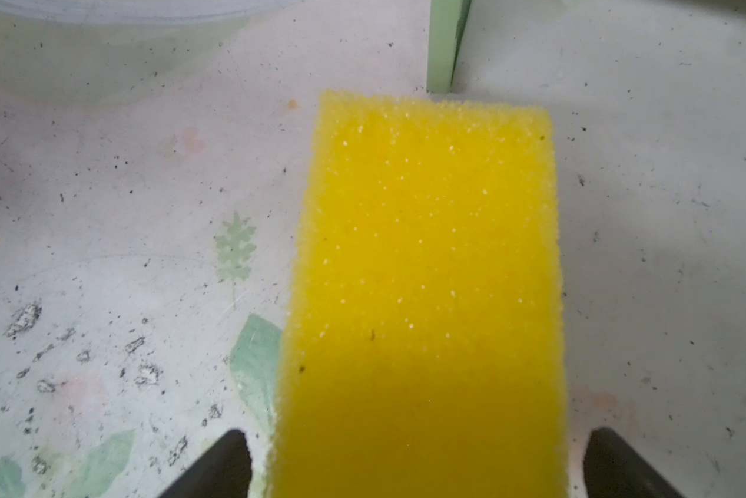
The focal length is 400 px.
Q: The yellow sponge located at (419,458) — depth? Reply in plain English.
A: About 0.088 m.
